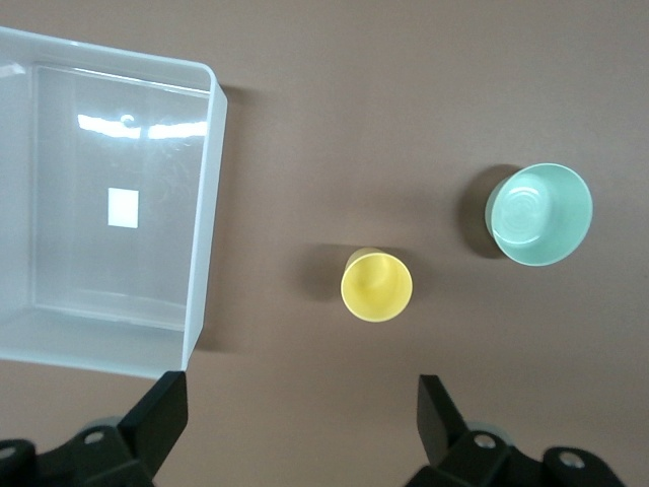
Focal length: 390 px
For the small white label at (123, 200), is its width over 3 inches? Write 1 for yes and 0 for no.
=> 0
